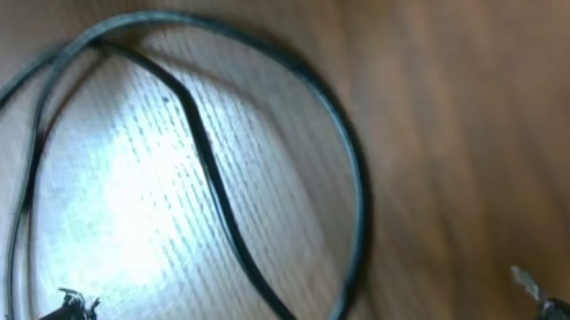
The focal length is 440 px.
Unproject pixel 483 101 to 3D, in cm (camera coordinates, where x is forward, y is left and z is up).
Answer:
(15.8, -7.2, 2.1)

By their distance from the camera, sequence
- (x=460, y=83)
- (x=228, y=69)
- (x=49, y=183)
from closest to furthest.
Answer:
(x=460, y=83)
(x=228, y=69)
(x=49, y=183)

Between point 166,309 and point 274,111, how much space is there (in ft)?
0.328

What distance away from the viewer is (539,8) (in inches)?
6.00

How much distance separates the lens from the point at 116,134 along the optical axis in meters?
0.198

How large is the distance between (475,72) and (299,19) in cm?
6.9

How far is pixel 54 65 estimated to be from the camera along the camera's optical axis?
0.672 feet

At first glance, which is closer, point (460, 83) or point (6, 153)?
point (460, 83)

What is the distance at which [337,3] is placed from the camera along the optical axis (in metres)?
0.171

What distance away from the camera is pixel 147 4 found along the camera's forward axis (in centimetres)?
19.2

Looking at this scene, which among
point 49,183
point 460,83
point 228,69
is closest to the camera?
point 460,83

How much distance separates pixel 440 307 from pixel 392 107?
78 mm

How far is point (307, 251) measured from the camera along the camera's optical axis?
6.94 inches

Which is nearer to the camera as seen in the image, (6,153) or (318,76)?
(318,76)

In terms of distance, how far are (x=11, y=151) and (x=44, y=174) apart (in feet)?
0.069

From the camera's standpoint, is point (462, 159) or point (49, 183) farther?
point (49, 183)

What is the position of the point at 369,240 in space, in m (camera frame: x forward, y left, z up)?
(0.170, -0.033, -0.032)

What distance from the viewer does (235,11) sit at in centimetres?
18.2

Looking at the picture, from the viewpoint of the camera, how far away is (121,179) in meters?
0.198

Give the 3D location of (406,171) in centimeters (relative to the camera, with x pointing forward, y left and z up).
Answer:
(16.5, -4.6, -0.4)

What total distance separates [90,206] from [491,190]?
0.171 metres

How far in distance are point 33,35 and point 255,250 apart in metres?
0.142

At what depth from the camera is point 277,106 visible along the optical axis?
178mm
